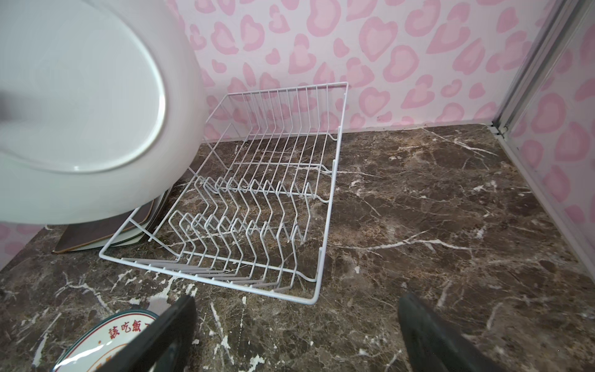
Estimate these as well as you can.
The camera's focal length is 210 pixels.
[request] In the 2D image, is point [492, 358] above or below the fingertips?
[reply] below
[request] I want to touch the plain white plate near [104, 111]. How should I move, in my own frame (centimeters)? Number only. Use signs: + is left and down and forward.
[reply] (+14.0, -6.5, +10.1)
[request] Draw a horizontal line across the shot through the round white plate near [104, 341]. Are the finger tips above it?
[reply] yes
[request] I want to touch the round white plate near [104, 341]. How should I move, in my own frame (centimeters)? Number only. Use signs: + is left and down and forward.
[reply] (+29.1, +25.4, +12.5)
